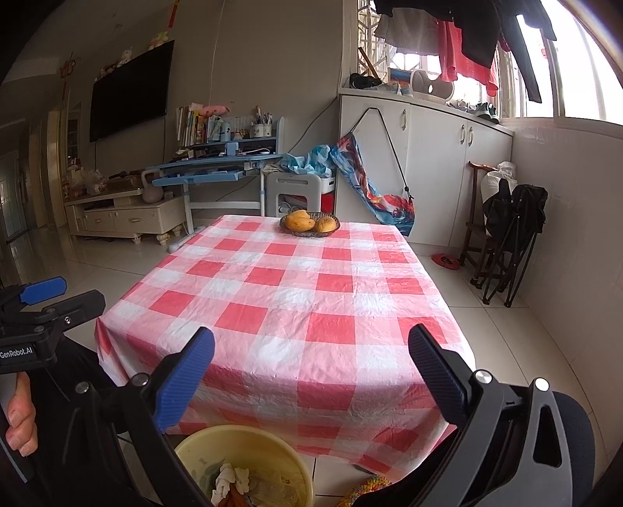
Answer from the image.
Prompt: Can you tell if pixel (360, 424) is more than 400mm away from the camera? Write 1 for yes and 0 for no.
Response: 0

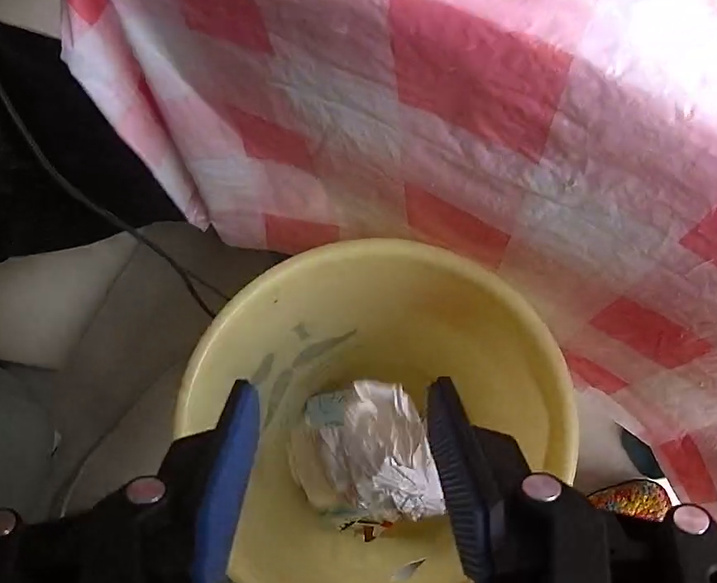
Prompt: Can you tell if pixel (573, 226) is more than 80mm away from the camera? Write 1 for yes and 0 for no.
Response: 1

